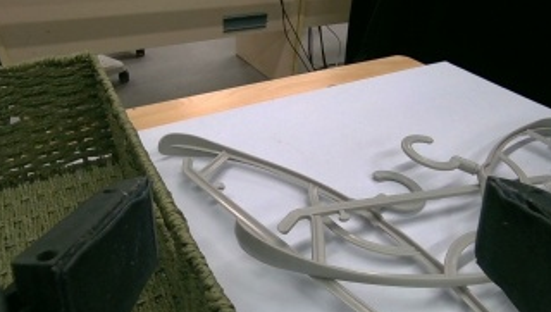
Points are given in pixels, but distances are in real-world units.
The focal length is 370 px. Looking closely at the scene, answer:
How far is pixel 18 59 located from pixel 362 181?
126.2cm

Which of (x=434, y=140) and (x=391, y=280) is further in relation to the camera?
(x=434, y=140)

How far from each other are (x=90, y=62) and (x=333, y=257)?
27.1 centimetres

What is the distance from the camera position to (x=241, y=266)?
0.297 metres

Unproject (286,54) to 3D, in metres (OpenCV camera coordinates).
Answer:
(0.054, -0.488, 1.820)

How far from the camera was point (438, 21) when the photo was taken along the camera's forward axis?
133.9 cm

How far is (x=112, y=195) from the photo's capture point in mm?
82

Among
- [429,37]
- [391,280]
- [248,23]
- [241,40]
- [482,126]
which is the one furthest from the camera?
[241,40]

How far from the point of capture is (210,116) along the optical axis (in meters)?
0.486

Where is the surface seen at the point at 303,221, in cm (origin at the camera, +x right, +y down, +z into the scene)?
(2.7, 6.1, 34.7)

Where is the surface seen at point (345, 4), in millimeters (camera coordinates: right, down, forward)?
(328, -712, 1780)

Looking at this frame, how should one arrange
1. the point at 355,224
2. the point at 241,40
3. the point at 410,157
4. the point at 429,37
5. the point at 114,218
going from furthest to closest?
the point at 241,40 → the point at 429,37 → the point at 410,157 → the point at 355,224 → the point at 114,218

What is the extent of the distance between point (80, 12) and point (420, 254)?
131.3 cm

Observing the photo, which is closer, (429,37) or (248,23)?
(429,37)

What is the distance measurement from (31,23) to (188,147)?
3.595 ft

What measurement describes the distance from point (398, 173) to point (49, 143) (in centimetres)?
35.5

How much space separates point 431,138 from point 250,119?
229 millimetres

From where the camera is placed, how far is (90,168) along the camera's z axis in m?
0.370

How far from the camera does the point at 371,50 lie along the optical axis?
151.7cm

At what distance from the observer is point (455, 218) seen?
0.366m

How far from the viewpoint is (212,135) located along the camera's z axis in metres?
0.452

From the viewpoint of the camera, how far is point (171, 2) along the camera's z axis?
4.533ft

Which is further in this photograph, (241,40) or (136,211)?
(241,40)
